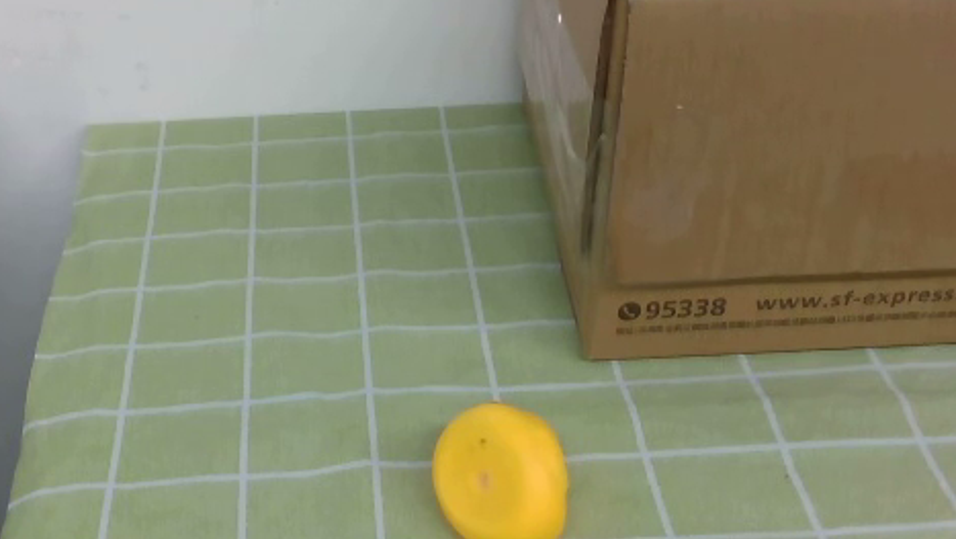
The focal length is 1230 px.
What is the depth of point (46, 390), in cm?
44.8
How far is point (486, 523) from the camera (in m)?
0.371
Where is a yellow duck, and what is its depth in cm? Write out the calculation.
Position in the image: (498, 478)
Edges: (432, 478), (568, 478)
Span in the image = 568 - 432 = 136 px
True span ≈ 4.2 cm
Distance from the camera = focal length * true span / span in the image = 1230 * 4.2 / 136 = 38.0 cm
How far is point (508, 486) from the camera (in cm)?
36.6
